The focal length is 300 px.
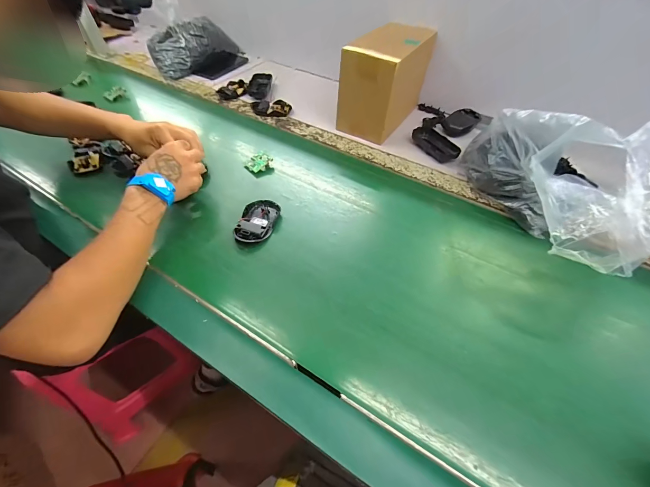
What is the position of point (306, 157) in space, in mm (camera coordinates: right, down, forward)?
(-39, -180, 617)

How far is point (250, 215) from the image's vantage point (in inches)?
19.92

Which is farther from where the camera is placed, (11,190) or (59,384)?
(59,384)

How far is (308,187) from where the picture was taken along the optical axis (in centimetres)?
55.9

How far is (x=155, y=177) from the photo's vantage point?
1.404 feet

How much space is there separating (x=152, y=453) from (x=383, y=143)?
46.80 inches

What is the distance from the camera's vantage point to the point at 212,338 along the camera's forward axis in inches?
14.77

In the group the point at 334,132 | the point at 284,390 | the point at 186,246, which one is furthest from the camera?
the point at 334,132

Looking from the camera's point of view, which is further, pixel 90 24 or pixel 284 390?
pixel 90 24

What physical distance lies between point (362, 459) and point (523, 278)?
1.121ft

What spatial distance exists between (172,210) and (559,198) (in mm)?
620

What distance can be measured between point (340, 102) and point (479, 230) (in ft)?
1.260

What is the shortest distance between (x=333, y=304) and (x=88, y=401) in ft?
2.616

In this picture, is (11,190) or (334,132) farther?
(334,132)

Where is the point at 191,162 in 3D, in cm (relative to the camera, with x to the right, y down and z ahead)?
(-21.6, -13.1, 47.8)

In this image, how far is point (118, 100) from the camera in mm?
778

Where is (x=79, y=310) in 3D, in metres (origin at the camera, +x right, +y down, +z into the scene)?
(-0.266, 0.073, 0.321)

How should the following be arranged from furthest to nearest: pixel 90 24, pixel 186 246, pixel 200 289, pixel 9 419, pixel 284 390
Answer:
pixel 90 24 > pixel 9 419 > pixel 186 246 > pixel 200 289 > pixel 284 390

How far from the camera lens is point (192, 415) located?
3.291 feet

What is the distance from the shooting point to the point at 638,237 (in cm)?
34.9

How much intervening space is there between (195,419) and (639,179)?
1239mm

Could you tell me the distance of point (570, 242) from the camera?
419 mm

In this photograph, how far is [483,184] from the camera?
0.540 m
